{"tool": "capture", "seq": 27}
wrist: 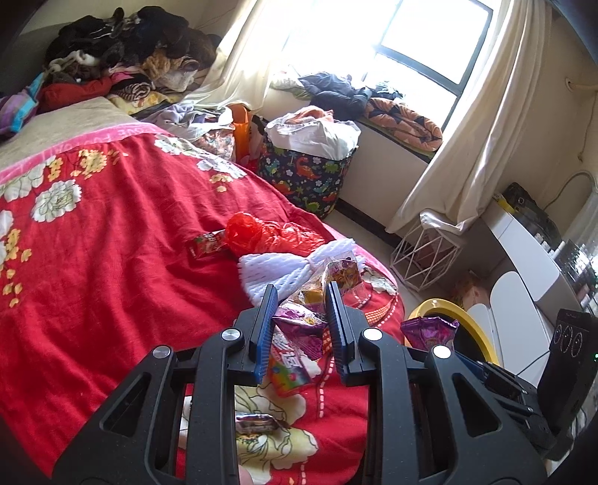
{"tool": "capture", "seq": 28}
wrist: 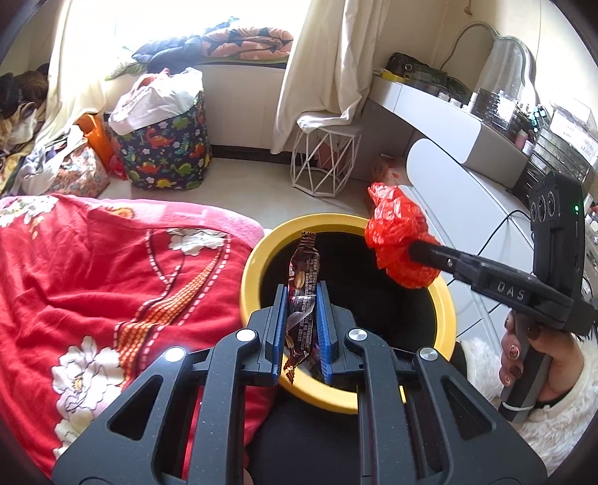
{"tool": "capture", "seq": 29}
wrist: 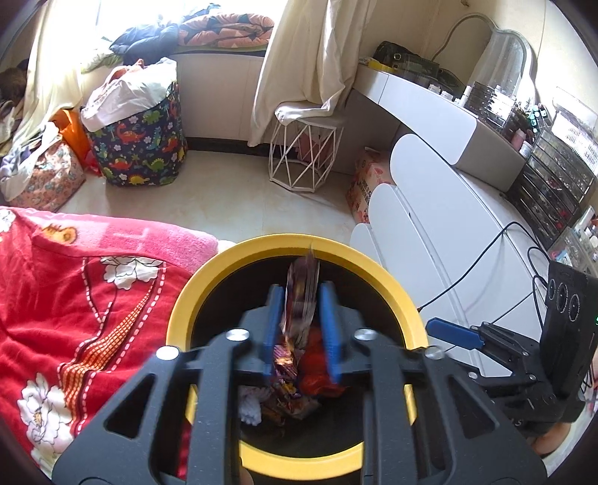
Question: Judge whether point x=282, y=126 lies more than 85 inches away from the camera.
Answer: no

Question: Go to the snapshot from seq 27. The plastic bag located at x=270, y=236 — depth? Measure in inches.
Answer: 10.8 inches

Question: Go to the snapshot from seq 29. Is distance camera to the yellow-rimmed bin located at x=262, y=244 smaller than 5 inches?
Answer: no

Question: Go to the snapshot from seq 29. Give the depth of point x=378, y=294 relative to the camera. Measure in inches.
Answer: 10.9 inches

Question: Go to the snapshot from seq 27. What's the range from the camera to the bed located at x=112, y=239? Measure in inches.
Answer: 8.2 inches

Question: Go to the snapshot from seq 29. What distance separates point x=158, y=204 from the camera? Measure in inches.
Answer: 37.8 inches

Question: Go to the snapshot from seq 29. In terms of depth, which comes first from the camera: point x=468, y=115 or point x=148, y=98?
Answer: point x=468, y=115

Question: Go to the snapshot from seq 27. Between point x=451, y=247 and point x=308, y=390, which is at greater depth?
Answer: point x=451, y=247

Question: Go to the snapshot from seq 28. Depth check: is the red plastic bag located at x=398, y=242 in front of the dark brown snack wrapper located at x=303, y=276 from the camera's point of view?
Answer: no

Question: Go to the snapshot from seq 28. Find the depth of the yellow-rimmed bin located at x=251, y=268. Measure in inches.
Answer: 9.6 inches

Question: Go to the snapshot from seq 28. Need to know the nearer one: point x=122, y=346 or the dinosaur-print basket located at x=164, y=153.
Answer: point x=122, y=346

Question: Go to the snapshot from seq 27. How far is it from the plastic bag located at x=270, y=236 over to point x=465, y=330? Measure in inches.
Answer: 17.5 inches

